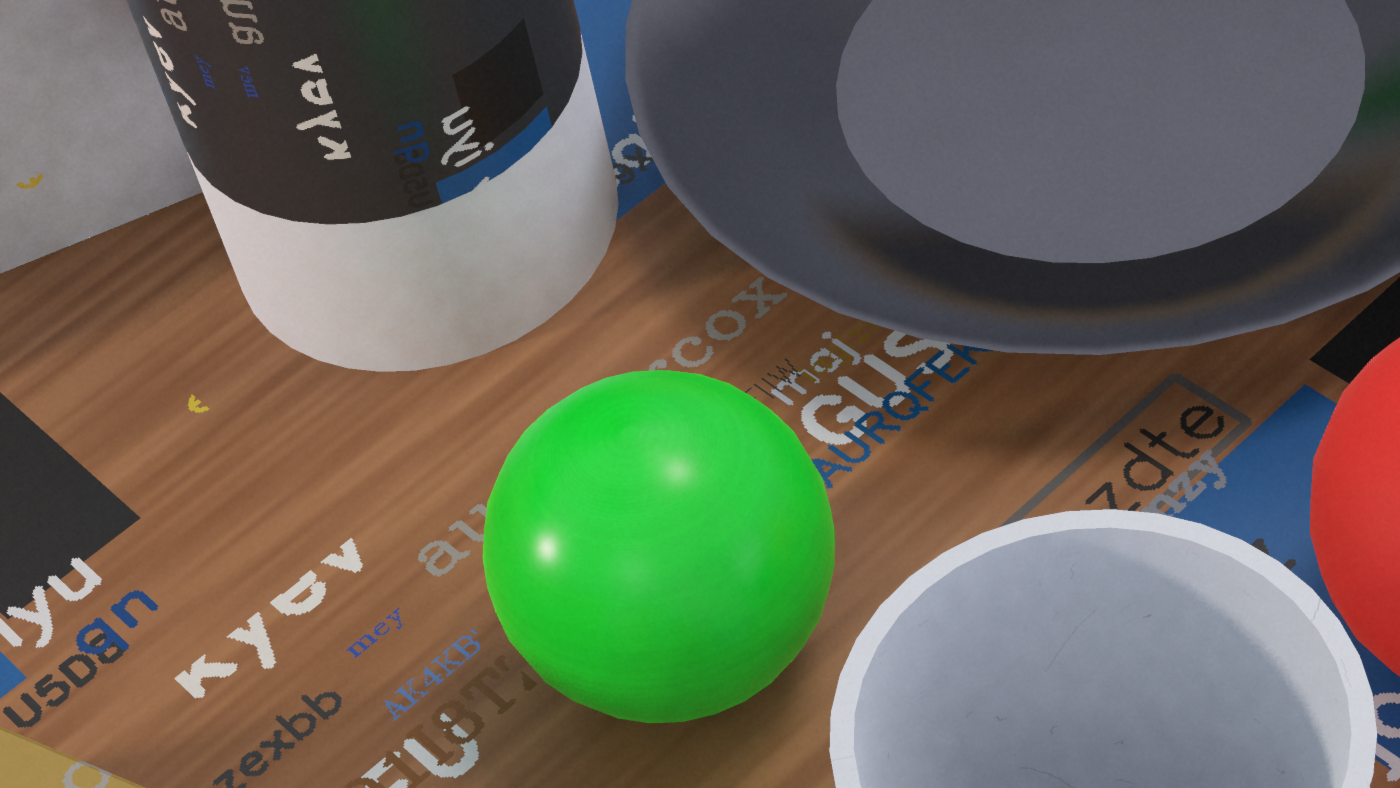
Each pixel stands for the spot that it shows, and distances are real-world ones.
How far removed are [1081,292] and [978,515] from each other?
47 millimetres

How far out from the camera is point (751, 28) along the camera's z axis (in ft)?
1.827

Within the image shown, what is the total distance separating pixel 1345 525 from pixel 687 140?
159 millimetres

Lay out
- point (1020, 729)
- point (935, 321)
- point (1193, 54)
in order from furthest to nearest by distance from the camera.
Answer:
point (1193, 54), point (935, 321), point (1020, 729)

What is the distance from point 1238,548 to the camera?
0.361 meters

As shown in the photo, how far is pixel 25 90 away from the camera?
1.746 feet

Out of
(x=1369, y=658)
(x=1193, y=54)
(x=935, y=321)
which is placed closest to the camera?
(x=1369, y=658)

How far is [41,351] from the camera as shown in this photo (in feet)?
1.787

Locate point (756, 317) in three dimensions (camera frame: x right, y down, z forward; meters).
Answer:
(0.010, -0.014, 0.523)

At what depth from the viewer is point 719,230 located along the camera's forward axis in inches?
19.95

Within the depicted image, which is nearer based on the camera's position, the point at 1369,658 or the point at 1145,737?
the point at 1145,737

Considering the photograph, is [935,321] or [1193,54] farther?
[1193,54]

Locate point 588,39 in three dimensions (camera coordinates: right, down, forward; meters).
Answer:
(-0.023, -0.073, 0.580)

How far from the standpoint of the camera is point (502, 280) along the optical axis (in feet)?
1.695

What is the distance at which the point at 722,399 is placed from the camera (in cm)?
44.3

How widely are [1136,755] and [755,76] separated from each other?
197 millimetres

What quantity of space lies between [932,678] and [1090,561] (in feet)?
0.085

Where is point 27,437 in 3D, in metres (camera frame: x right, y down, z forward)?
(-0.126, 0.008, 0.530)

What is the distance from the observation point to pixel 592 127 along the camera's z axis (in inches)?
20.67

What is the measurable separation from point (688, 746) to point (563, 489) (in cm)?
5.6

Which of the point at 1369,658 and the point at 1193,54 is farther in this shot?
the point at 1193,54

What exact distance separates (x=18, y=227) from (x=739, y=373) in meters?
0.149

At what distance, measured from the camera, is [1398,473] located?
41.4 centimetres
